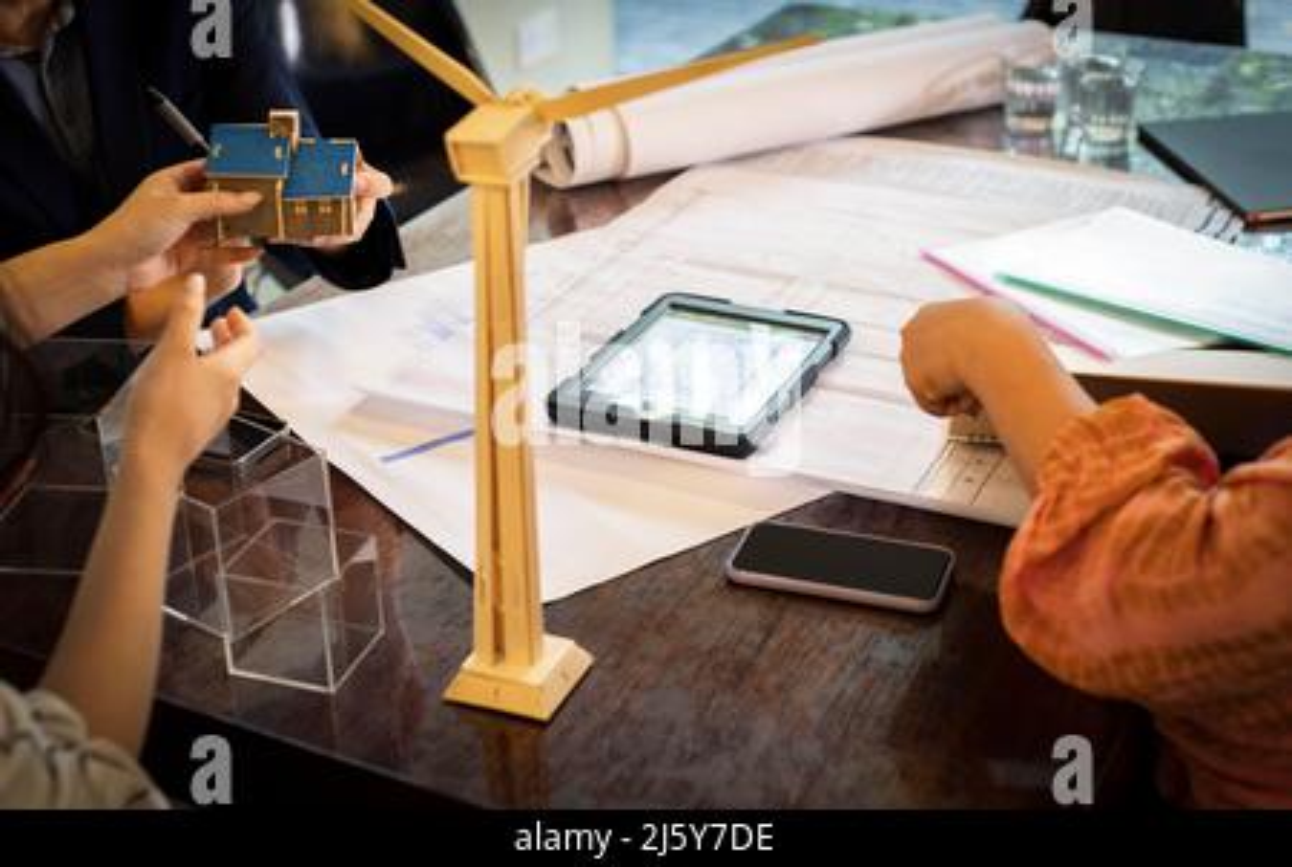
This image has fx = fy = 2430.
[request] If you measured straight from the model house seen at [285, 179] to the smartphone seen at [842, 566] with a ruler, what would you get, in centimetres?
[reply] 50.4 centimetres.
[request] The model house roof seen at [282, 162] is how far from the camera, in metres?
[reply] 1.789 metres.
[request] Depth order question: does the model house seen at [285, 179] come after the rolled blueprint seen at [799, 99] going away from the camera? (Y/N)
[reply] N.
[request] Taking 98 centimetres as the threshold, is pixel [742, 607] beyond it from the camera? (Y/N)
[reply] Y.
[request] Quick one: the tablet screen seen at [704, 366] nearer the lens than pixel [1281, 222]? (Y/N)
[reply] Y.
